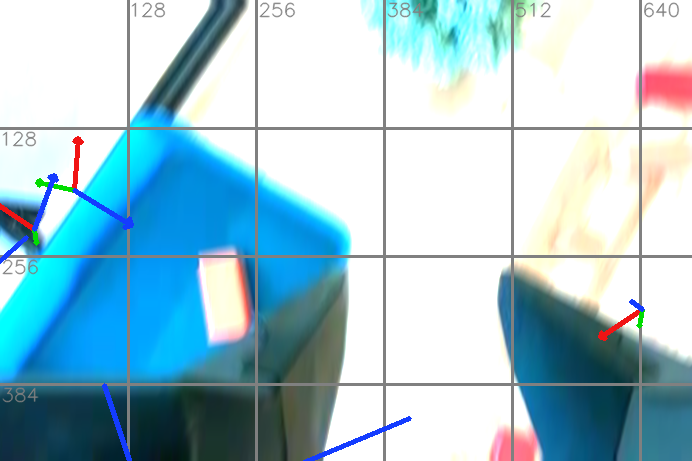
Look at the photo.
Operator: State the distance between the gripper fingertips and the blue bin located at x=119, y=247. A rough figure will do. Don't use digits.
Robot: Thirty-six centimetres.
